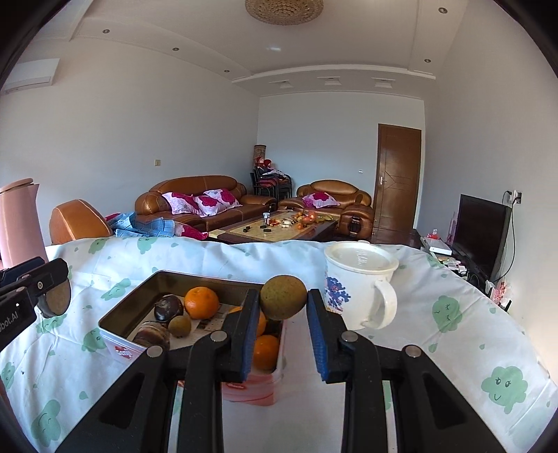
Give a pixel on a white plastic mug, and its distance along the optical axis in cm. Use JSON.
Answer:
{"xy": [359, 286], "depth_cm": 22.9}

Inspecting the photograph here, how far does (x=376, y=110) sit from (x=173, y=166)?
383.0 cm

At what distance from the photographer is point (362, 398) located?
0.047 metres

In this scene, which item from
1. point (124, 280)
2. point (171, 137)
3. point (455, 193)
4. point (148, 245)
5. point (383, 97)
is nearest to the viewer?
point (124, 280)

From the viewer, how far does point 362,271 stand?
220 millimetres

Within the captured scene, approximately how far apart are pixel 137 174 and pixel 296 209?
2.465 metres

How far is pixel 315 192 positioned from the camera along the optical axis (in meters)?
3.779

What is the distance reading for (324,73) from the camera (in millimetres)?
2830

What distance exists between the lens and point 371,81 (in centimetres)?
277.5

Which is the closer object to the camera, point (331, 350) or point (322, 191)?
point (331, 350)

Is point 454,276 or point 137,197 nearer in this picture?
point 454,276

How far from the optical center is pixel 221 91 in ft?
10.358

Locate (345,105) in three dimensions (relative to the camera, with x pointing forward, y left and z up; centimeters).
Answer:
(359.0, -128.6, 272.2)

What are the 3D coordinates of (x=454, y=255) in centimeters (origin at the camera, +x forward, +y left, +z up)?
(136.4, -145.1, -12.7)

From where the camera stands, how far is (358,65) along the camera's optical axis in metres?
2.434

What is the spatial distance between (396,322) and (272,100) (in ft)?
16.613

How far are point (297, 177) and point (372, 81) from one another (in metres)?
2.529

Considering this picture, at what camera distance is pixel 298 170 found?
4.315 m
